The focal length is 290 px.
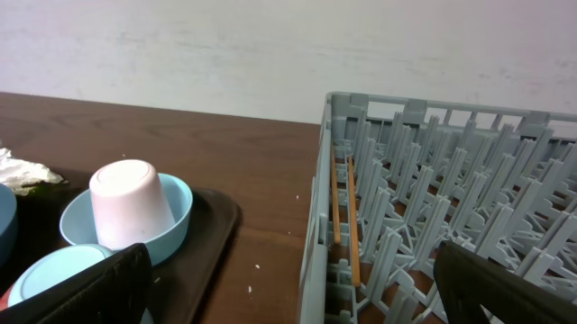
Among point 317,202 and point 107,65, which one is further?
point 107,65

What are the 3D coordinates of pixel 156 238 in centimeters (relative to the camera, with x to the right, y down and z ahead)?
(-11.6, 7.0, 26.1)

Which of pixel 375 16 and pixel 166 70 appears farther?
pixel 166 70

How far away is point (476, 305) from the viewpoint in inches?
2.92

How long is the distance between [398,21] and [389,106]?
0.154m

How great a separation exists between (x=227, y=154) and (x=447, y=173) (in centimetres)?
32.9

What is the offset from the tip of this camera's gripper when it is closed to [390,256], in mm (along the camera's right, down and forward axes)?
(82, 41, 134)

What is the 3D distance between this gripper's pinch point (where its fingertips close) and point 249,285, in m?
0.203

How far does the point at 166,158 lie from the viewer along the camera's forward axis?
466mm

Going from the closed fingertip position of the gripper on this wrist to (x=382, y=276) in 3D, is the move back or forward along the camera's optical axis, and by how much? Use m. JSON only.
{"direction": "forward", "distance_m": 0.145}

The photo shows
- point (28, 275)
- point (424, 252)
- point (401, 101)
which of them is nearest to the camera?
point (28, 275)

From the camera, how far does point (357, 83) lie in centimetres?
56.4

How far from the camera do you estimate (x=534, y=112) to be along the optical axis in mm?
450

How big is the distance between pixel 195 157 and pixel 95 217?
219 millimetres

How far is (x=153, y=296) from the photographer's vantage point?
25.7 centimetres

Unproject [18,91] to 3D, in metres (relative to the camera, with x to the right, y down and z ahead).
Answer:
(-0.636, -0.165, 0.689)

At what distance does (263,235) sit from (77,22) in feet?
1.961

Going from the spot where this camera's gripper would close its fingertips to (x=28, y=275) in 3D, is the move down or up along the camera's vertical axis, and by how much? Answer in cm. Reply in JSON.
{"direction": "down", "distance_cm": 3.7}

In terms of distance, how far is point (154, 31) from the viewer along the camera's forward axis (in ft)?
1.884

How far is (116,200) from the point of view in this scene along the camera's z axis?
24.6 cm

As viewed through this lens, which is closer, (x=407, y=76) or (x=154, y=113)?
(x=407, y=76)

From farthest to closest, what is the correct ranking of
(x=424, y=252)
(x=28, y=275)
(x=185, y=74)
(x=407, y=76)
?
(x=185, y=74) → (x=407, y=76) → (x=424, y=252) → (x=28, y=275)

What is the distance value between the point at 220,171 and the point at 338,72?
297 millimetres

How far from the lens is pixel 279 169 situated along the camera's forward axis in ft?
1.500

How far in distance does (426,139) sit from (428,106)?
52 millimetres

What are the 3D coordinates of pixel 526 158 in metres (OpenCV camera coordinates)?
(0.366, -0.003, 0.440)

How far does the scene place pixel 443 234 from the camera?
32.8cm
